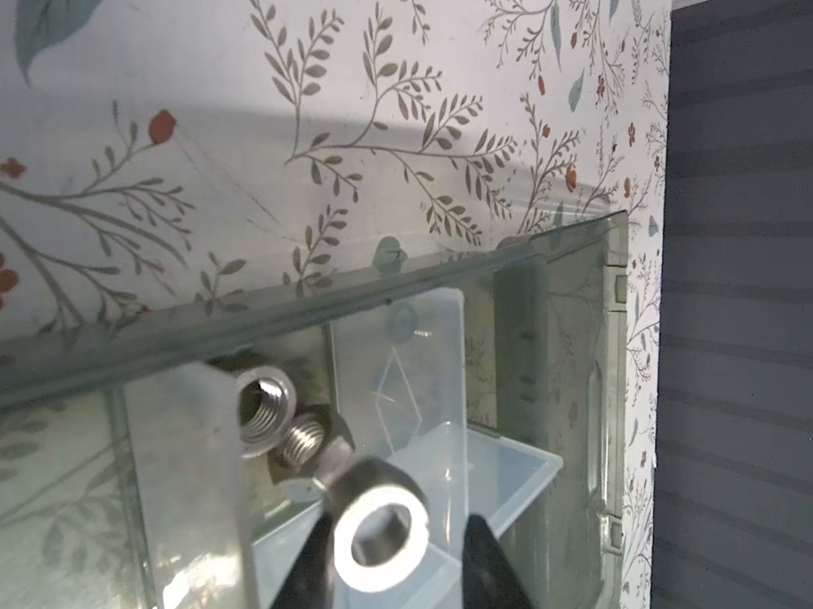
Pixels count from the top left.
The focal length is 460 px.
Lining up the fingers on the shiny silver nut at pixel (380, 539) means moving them 3 millimetres left and 4 millimetres up.
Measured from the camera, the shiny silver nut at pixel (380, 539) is 91 millimetres away.
